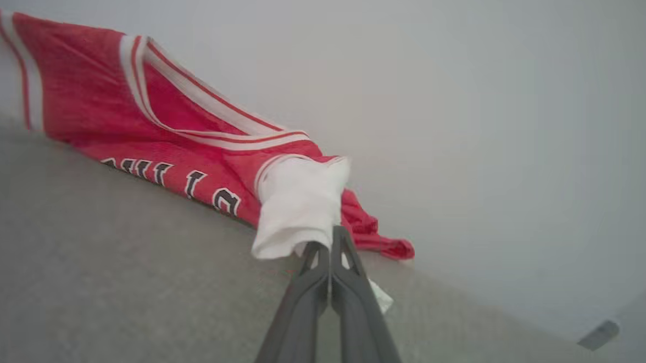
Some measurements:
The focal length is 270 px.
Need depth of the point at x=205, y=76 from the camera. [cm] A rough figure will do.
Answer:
41
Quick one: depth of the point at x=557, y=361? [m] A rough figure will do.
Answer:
0.18
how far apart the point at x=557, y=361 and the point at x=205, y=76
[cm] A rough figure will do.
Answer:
50
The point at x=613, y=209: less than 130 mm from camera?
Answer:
no
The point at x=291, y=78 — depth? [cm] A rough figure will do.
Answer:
35
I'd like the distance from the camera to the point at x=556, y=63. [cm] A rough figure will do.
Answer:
24
